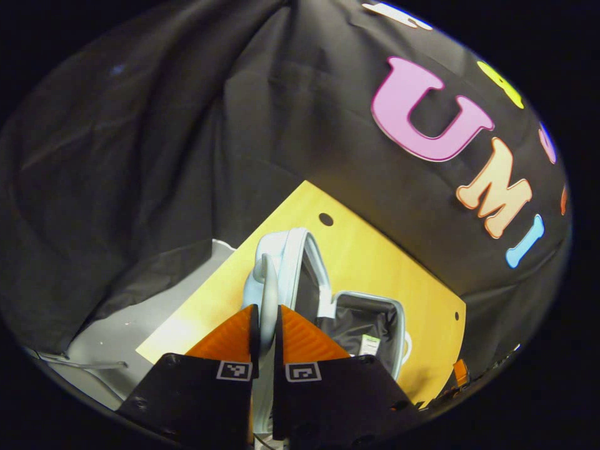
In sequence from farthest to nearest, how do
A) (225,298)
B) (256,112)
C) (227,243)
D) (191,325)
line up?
(227,243)
(256,112)
(225,298)
(191,325)

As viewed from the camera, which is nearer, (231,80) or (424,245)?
(231,80)

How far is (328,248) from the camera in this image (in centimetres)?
54.9

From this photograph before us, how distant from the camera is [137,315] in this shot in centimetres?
63.4

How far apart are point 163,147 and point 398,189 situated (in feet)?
2.310

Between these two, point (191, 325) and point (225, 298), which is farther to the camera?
point (225, 298)

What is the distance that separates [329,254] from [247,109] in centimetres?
56.3

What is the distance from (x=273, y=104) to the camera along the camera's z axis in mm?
532

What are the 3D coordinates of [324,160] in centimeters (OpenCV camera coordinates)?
(8.4, -24.0, 62.4)

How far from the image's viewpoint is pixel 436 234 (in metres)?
0.609

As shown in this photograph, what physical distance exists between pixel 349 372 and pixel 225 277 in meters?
0.349

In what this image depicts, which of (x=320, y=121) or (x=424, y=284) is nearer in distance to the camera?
(x=320, y=121)

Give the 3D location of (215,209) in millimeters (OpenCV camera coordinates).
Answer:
(-403, -86, 899)

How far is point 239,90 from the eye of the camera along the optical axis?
1.526 ft

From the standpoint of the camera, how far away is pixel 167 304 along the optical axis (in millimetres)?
757

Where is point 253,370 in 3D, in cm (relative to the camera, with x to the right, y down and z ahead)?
(-1.6, 6.8, 6.0)

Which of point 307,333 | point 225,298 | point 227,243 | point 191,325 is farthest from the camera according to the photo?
point 227,243

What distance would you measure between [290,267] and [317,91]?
550mm

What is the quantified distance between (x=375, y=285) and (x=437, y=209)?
1.151ft

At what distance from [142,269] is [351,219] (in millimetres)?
851

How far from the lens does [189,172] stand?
0.579 metres

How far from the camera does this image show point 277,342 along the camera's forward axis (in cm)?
9.0

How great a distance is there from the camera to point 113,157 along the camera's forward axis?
0.275 metres
